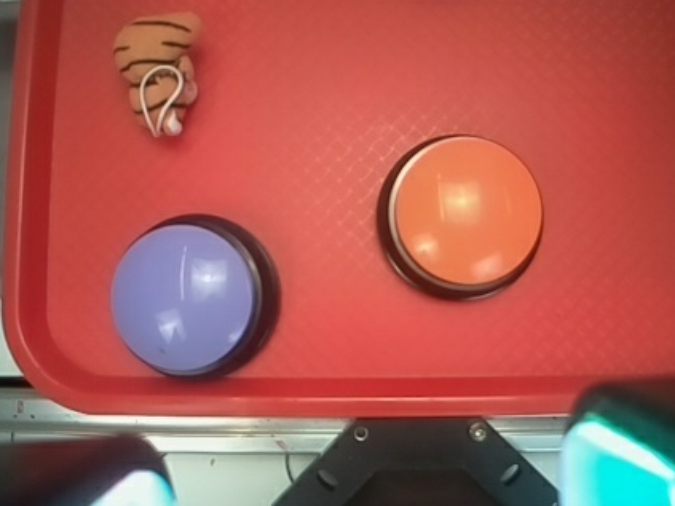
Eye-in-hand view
Q: Guess how far the purple button located at (184,299) is from the lens. I need it in centimeters. Tell me briefly.
A: 25.1 centimeters.
Q: Guess how far pixel (572,177) is from the lens. I need it in centimeters. Tell me briefly.
A: 28.1 centimeters.
Q: Guess how far pixel (296,292) is from the lens. I need it in centimeters. Tell me briefly.
A: 28.5 centimeters.
Q: Guess how far pixel (118,128) is from the lens. I need it in centimeters. Tell me briefly.
A: 29.9 centimeters.
Q: Guess how far pixel (540,422) is from the lens. I need it in centimeters. Tell me briefly.
A: 26.7 centimeters.
Q: Guess how far pixel (289,479) is from the lens. I need it in centimeters. Tell me briefly.
A: 27.7 centimeters.
Q: What's the z-distance of pixel (422,313) from the camera? I need it in centimeters. Tell me briefly.
A: Maybe 27.9 centimeters.
